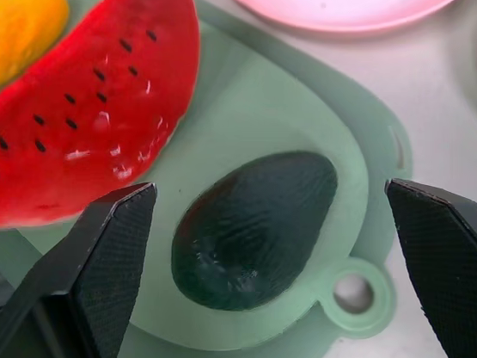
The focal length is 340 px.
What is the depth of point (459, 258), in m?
0.068
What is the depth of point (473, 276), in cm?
6.4
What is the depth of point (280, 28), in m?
0.232
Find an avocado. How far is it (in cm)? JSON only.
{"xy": [254, 228], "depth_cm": 13.9}
